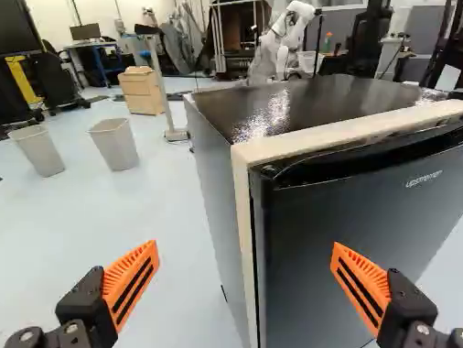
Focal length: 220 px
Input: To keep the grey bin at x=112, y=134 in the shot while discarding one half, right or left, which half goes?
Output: right
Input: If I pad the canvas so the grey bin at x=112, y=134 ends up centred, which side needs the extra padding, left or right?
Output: left
